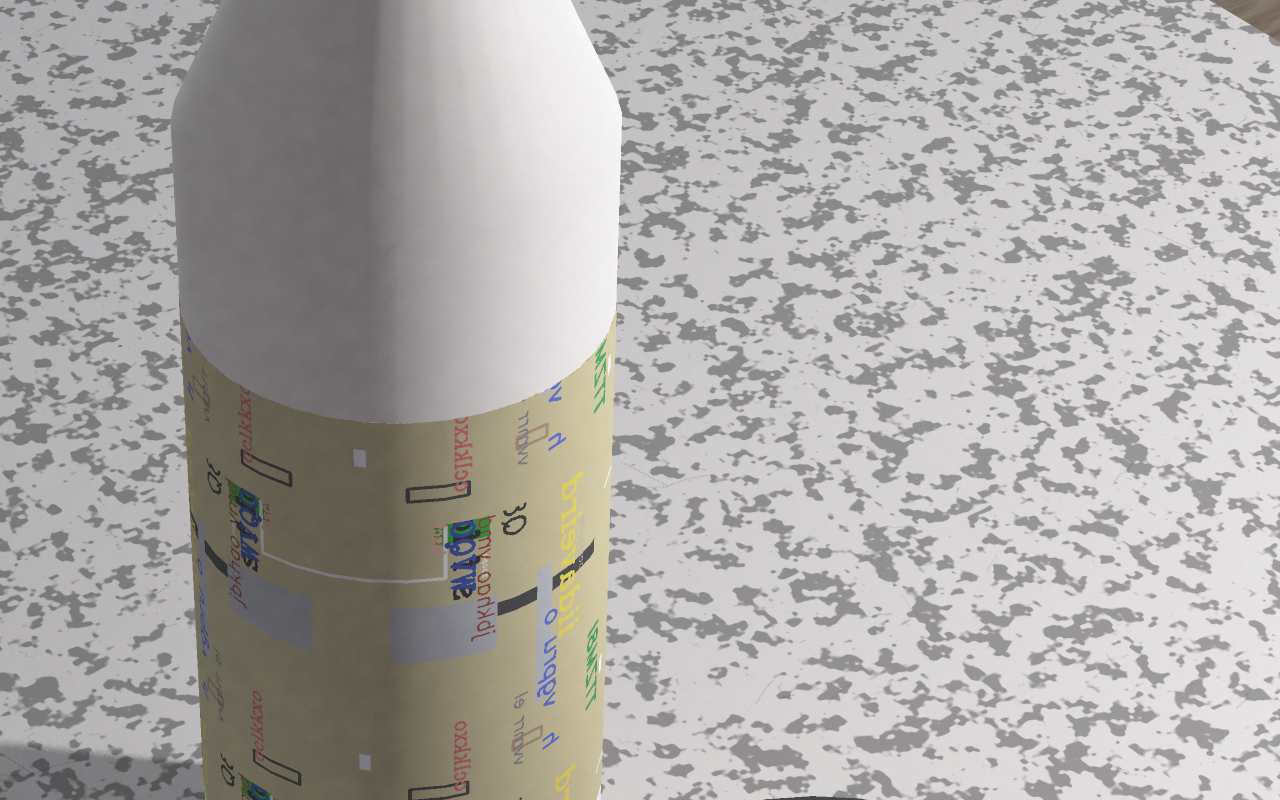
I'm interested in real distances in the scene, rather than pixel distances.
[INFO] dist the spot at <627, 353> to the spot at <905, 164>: 11.1 cm.
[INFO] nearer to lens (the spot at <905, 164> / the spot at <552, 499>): The spot at <552, 499>.
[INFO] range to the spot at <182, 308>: 65.6 cm.
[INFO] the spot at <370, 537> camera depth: 65.0 cm.
